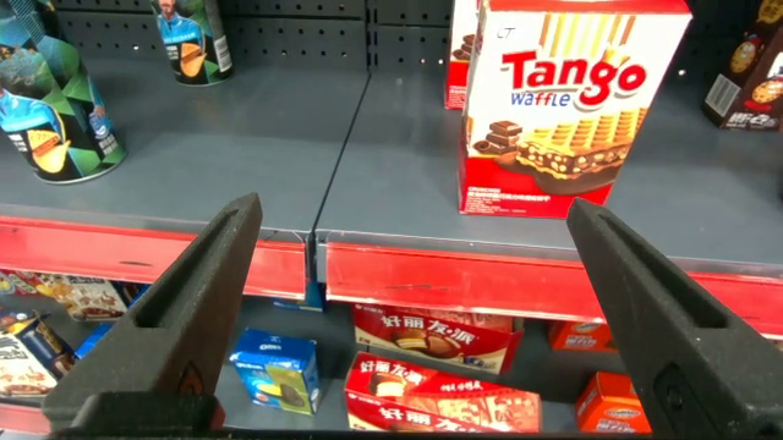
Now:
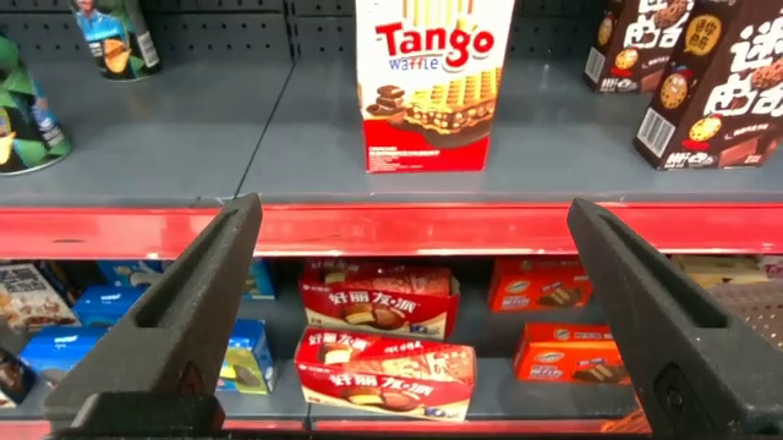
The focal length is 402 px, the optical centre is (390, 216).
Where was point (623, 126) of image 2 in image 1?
[765, 175]
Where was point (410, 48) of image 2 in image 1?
[540, 80]
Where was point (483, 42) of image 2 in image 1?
[632, 78]
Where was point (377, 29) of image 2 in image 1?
[504, 58]
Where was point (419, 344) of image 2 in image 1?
[478, 384]
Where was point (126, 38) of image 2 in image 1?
[203, 42]
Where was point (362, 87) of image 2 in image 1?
[473, 121]
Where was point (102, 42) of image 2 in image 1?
[179, 45]
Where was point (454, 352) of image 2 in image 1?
[517, 398]
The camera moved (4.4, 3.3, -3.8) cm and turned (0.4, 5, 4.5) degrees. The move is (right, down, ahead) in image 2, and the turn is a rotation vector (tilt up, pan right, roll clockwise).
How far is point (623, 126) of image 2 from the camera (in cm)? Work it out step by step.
Match in image 1: (765, 175)
Lens distortion: small
Corrected for the turn = (765, 175) rotated by (-0.4, -5, -4.5) degrees = (700, 155)
Shift in x = 700 - 623 = 77 px
Pixels from centre = 700 - 390 = 310 px
Depth = (focal length · move right - pixels from centre · move ahead) / shift = (402 · 4.4 - 310 · (-3.8)) / 77 = (1768.8 - (-1178)) / 77 = 2946.8 / 77 = 38.3 cm
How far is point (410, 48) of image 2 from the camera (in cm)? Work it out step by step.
Match in image 1: (540, 80)
Lens distortion: small
Corrected for the turn = (540, 80) rotated by (-0.4, -5, -4.5) degrees = (490, 77)
Shift in x = 490 - 410 = 80 px
Pixels from centre = 490 - 390 = 100 px
Depth = (focal length · move right - pixels from centre · move ahead) / shift = (402 · 4.4 - 100 · (-3.8)) / 80 = (1768.8 - (-380)) / 80 = 2148.8 / 80 = 26.9 cm
